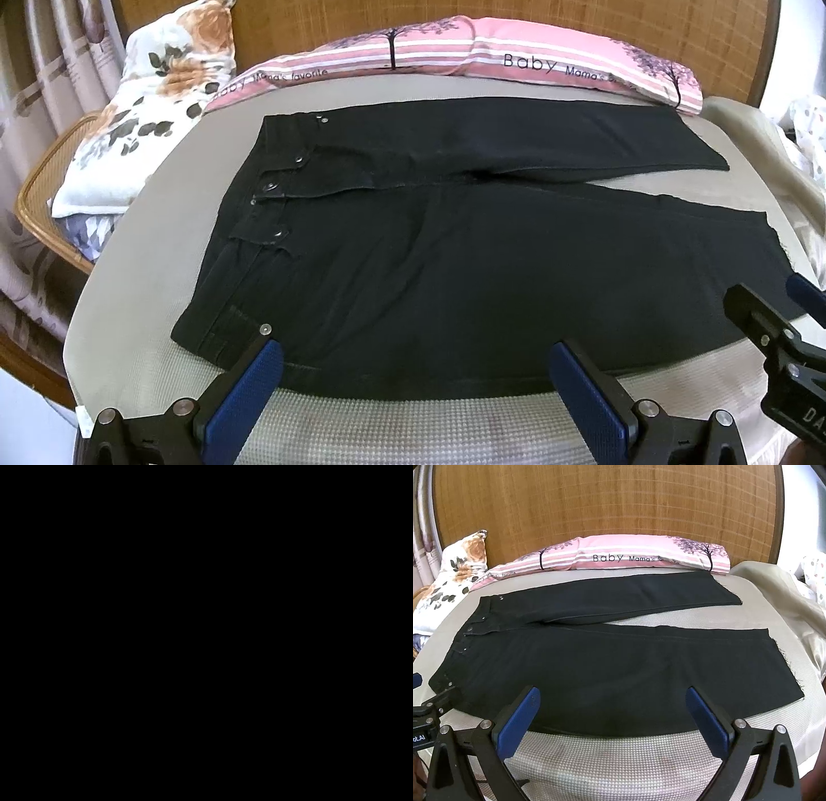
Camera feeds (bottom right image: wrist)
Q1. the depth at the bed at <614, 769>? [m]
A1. 0.144 m

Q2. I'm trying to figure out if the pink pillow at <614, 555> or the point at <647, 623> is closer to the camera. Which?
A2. the point at <647, 623>

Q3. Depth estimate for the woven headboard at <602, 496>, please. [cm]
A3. 51.5 cm

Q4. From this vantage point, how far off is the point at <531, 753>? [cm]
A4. 14.8 cm

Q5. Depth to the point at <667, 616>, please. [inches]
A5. 13.7 in

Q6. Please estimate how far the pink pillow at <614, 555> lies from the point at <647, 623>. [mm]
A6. 286 mm

